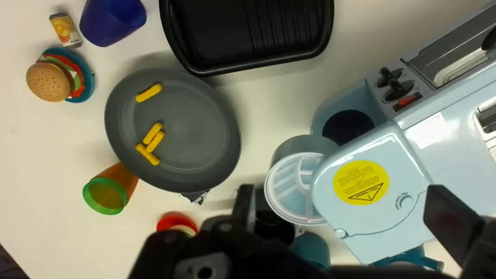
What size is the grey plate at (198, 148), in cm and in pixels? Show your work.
True span ≈ 25.8 cm
Edges: (108, 98), (237, 162)
Span in the image = √((237 − 108)² + (162 − 98)²) = 144 px
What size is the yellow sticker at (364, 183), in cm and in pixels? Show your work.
True span ≈ 6.5 cm
Edges: (333, 183), (388, 183)
Span in the image = 388 − 333 = 55 px
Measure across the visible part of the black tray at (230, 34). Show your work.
True span ≈ 25.7 cm
Edges: (166, 37), (329, 37)
Span in the image = 329 − 166 = 163 px
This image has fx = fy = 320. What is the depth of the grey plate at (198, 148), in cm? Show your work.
Depth = focal length × true span / span in the image = 320 × 25.8 / 144 = 57.3 cm
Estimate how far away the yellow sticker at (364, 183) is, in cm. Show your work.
Depth = focal length × true span / span in the image = 320 × 6.5 / 55 = 37.8 cm
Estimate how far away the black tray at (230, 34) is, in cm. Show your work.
Depth = focal length × true span / span in the image = 320 × 25.7 / 163 = 50.5 cm
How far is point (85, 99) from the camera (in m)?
0.59
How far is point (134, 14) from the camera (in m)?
0.51
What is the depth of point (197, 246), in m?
0.11
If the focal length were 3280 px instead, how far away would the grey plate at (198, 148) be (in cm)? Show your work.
Depth = focal length × true span / span in the image = 3280 × 25.8 / 144 = 587.7 cm
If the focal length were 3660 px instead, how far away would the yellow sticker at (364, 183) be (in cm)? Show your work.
Depth = focal length × true span / span in the image = 3660 × 6.5 / 55 = 432.5 cm
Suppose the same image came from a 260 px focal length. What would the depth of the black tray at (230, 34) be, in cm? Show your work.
Depth = focal length × true span / span in the image = 260 × 25.7 / 163 = 41.0 cm
